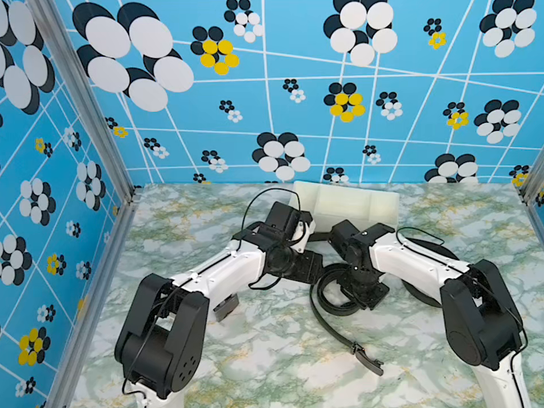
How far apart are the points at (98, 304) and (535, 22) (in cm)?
117.6
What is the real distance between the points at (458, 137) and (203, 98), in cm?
67.7
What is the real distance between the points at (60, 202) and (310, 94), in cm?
63.3
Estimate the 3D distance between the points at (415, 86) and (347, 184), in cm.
34.9
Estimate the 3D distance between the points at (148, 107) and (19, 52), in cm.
29.3
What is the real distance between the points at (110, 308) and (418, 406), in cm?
72.4
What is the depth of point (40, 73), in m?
0.891
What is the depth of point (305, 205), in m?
1.158
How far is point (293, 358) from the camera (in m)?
0.914
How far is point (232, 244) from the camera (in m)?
0.682
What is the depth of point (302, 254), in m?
0.868
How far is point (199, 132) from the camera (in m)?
1.098
